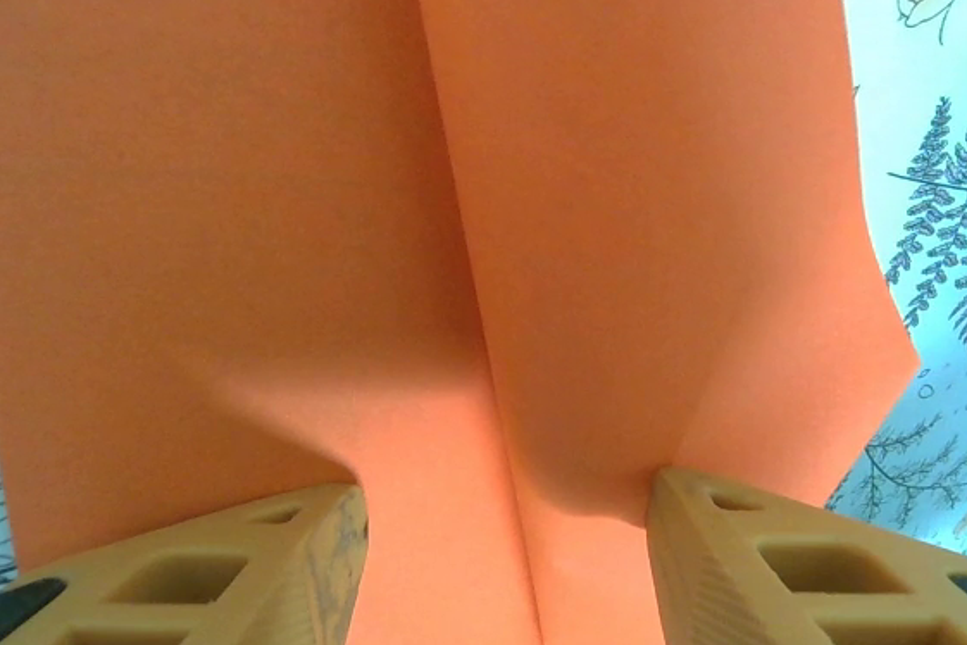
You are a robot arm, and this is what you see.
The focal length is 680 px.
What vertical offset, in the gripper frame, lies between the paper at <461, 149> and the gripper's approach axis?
up 5.0 centimetres
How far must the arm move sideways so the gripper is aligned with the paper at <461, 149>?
left 0.5 centimetres
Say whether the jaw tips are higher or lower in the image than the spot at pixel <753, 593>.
higher
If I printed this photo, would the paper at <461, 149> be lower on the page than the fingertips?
no
